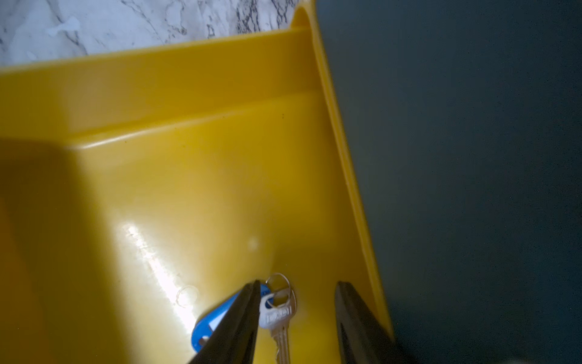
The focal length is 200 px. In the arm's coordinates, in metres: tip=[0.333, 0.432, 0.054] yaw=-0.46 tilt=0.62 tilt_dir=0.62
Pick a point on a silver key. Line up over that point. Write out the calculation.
Silver key: at (279, 318)
Spot straight below the gripper: (275, 270)
Gap right in the image ≈ 0.001 m
Gap up in the image ≈ -0.024 m
Image right, in the arm's axes = (cos(yaw), sin(yaw)) = (cos(-0.46), sin(-0.46)) = (0.896, -0.444)
Image up, in the arm's axes = (-sin(yaw), cos(yaw)) = (0.444, 0.896)
Move = gap right · image right + gap up · image up = 0.001 · (0.896, -0.444) + (-0.024) · (0.444, 0.896) = (-0.010, -0.022) m
Target = tip + move = (0.333, 0.432) + (-0.010, -0.022) = (0.323, 0.410) m
Length of the move = √((-0.010)² + (-0.022)²) = 0.024 m
Already lined up (within 0.02 m)? 0.024 ≥ 0.02, so no
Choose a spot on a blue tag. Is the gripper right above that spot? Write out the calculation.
Blue tag: at (205, 329)
Spot straight below the gripper: (275, 270)
Gap right in the image ≈ -0.040 m
Gap up in the image ≈ -0.027 m
Image right, in the arm's axes = (cos(yaw), sin(yaw)) = (cos(-0.46), sin(-0.46)) = (0.896, -0.444)
Image up, in the arm's axes = (-sin(yaw), cos(yaw)) = (0.444, 0.896)
Move = gap right · image right + gap up · image up = -0.040 · (0.896, -0.444) + (-0.027) · (0.444, 0.896) = (-0.048, -0.006) m
Target = tip + move = (0.333, 0.432) + (-0.048, -0.006) = (0.285, 0.426) m
Length of the move = √((-0.048)² + (-0.006)²) = 0.048 m
Lined up (within 0.02 m)? 0.048 ≥ 0.02, so no
